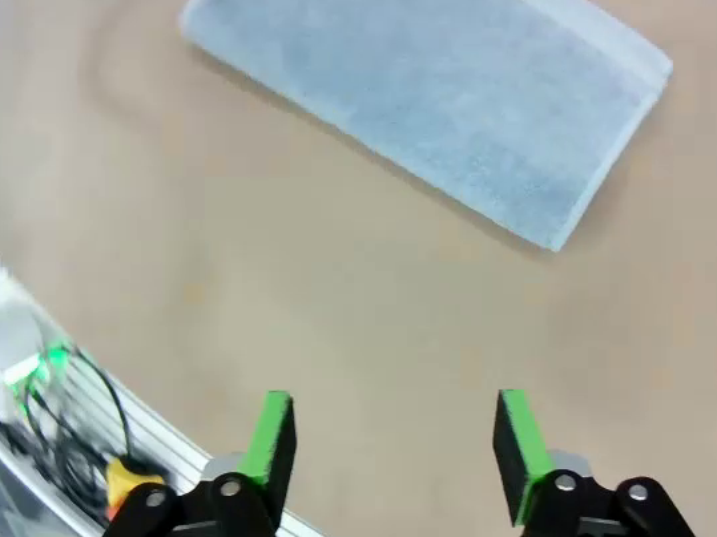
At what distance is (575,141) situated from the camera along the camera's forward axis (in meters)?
0.302

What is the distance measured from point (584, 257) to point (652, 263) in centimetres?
5.3

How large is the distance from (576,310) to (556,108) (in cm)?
14.4

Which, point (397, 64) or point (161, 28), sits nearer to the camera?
point (397, 64)

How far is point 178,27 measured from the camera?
369 millimetres

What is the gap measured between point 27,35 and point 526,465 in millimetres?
625

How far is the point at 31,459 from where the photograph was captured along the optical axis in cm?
69.6

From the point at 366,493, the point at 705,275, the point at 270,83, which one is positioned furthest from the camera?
the point at 366,493

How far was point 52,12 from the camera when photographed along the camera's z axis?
1.340ft

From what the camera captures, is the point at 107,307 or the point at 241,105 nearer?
the point at 241,105

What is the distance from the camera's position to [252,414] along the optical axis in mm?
398

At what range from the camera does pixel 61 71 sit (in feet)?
1.347

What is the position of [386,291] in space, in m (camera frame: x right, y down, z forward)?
(0.020, 0.017, 0.353)

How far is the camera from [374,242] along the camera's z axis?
350 millimetres

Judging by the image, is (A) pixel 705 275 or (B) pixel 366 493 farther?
(B) pixel 366 493

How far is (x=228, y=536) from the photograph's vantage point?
8.1 centimetres

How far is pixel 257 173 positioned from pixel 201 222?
0.214ft

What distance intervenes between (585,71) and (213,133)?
289mm

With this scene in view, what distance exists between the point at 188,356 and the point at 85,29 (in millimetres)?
350

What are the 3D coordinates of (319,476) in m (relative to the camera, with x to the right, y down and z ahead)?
(-0.035, 0.179, 0.389)

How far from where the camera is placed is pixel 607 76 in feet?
0.952

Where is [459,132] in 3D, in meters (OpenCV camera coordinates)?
(0.070, -0.096, 0.323)

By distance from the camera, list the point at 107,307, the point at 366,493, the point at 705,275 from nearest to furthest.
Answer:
the point at 705,275, the point at 366,493, the point at 107,307
